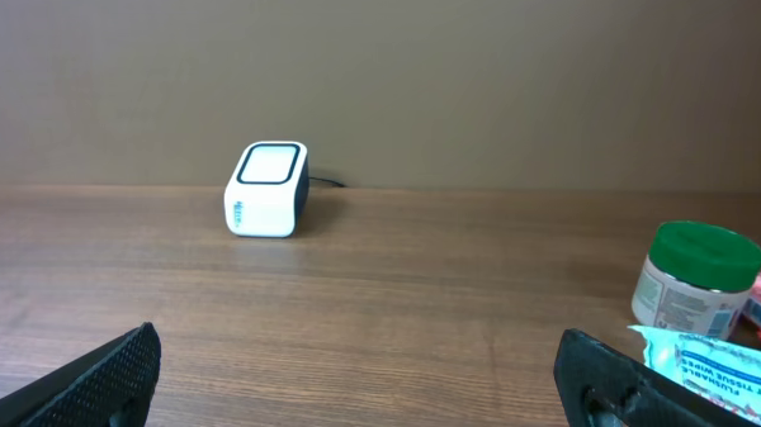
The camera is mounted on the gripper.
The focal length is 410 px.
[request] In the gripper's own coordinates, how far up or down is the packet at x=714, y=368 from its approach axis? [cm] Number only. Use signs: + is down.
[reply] 14.5
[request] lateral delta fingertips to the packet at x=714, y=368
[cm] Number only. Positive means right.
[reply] 23.7
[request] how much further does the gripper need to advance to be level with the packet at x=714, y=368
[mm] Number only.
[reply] 130
